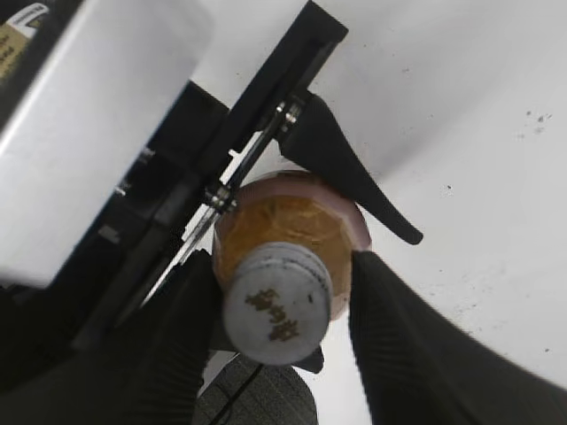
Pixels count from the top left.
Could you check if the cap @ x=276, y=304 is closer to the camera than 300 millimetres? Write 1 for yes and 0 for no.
1
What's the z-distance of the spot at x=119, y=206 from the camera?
139 millimetres
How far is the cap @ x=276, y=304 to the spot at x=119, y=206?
62 millimetres
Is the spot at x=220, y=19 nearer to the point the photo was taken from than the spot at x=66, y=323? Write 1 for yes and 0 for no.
0
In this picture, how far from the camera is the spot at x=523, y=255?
323 millimetres
